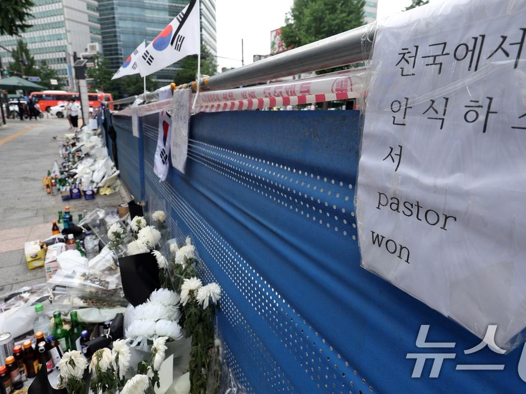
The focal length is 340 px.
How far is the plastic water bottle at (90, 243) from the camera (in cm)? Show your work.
Endpoints: (90, 231), (90, 258)
True span ≈ 33.8 cm
Span in pixels = 258 - 231 = 27 px
Depth = focal length * true span / span in pixels = 340 * 33.8 / 27 = 425.6 cm
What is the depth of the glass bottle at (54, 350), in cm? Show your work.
Endpoints: (47, 337), (57, 365)
True span ≈ 22.1 cm
Span in pixels = sqrt((57 - 47)^2 + (365 - 337)^2) = 30 px
Depth = focal length * true span / span in pixels = 340 * 22.1 / 30 = 250.5 cm
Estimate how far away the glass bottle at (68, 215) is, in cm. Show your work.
Endpoints: (65, 206), (69, 228)
True span ≈ 31.3 cm
Span in pixels = sqrt((69 - 65)^2 + (228 - 206)^2) = 22 px
Depth = focal length * true span / span in pixels = 340 * 31.3 / 22 = 483.7 cm
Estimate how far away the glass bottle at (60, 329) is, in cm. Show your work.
Endpoints: (53, 313), (67, 350)
True span ≈ 31.1 cm
Span in pixels = sqrt((67 - 53)^2 + (350 - 313)^2) = 40 px
Depth = focal length * true span / span in pixels = 340 * 31.1 / 40 = 264.4 cm
